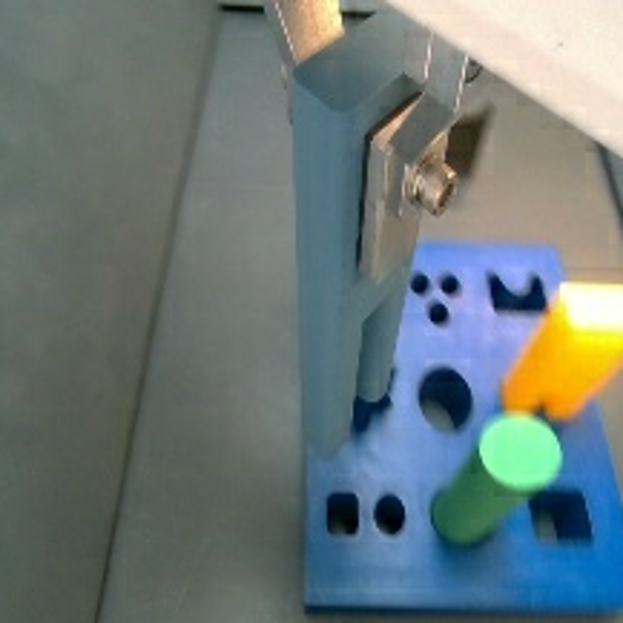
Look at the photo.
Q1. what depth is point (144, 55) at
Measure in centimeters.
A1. 49.6

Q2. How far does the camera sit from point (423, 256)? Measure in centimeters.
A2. 40.1

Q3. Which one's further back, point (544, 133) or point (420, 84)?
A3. point (544, 133)

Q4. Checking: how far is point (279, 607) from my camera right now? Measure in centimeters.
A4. 33.1

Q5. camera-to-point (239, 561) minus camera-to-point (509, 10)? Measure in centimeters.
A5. 27.3

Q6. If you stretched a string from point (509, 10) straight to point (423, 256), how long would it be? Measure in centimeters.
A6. 33.7

